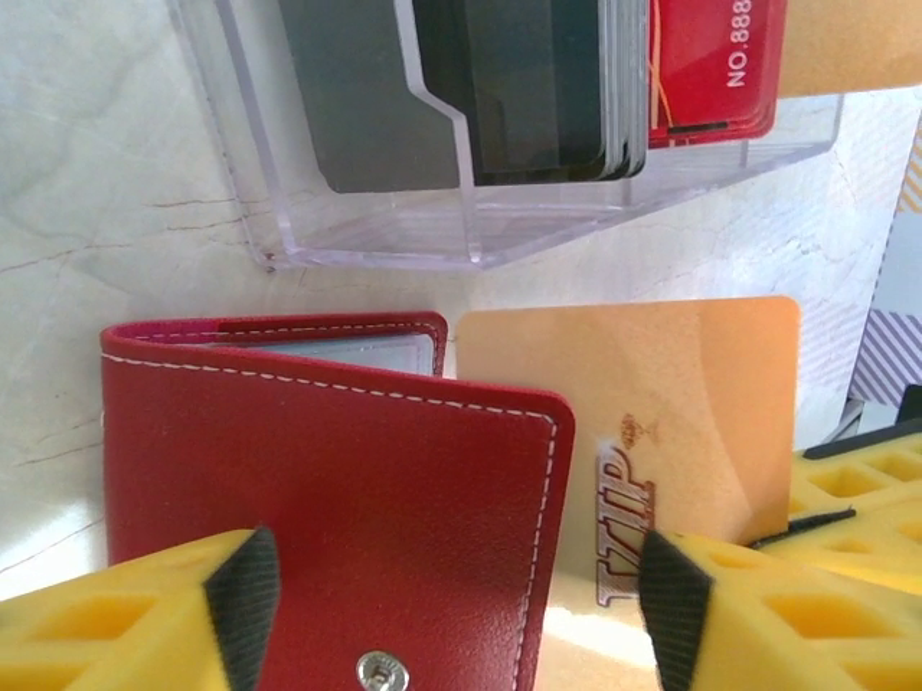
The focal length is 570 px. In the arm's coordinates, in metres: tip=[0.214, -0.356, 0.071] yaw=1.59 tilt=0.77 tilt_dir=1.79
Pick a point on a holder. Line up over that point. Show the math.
Holder: pixel (332, 490)
Spot straight below the gripper: (457, 561)
Error right in the image: about -0.016 m
Error up in the image: about 0.015 m
Image right, in the arm's axes = (cos(yaw), sin(yaw)) = (cos(1.59), sin(1.59)) = (-0.019, 1.000)
Image up, in the arm's axes = (-sin(yaw), cos(yaw)) = (-1.000, -0.019)
Move = error right * image right + error up * image up = -0.016 * (-0.019, 1.000) + 0.015 * (-1.000, -0.019) = (-0.015, -0.016) m
Goal = tip + move = (0.214, -0.356) + (-0.015, -0.016) = (0.199, -0.372) m
Distance to move = sqrt((-0.015)^2 + (-0.016)^2) = 0.022 m
Lined up before the move (within 0.02 m)? 0.022 >= 0.02, so no
